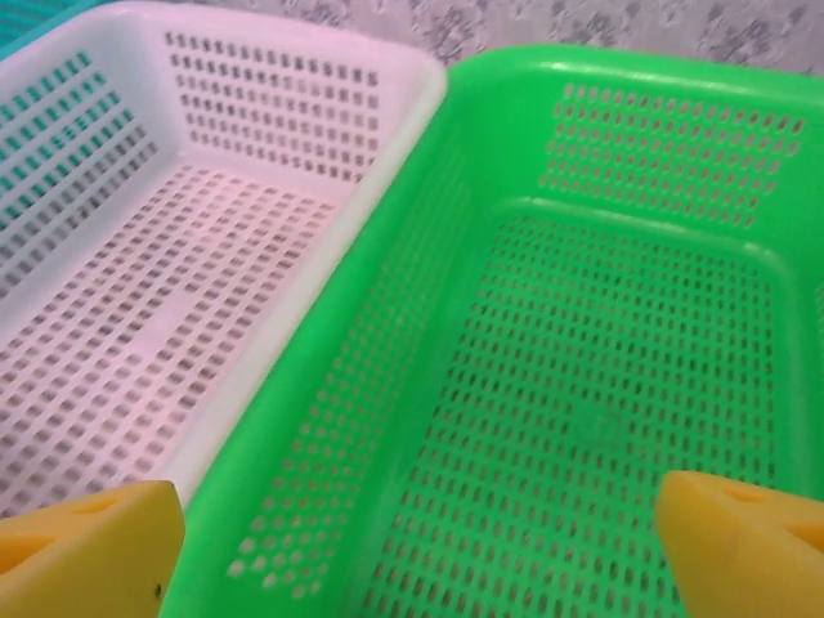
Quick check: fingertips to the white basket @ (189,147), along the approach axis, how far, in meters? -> About 0.322 meters
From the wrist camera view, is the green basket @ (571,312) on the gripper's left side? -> No
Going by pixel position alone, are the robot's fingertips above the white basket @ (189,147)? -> No
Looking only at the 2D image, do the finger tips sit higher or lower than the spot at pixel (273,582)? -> Higher
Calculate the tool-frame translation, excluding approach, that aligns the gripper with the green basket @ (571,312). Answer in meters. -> Right by 0.093 meters; down by 0.057 meters
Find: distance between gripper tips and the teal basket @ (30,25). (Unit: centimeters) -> About 41.3 centimeters
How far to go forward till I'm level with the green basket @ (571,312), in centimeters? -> About 19.9 centimeters
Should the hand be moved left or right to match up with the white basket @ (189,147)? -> Left
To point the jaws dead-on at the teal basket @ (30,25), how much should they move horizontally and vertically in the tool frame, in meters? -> Left by 0.253 meters; up by 0.101 meters
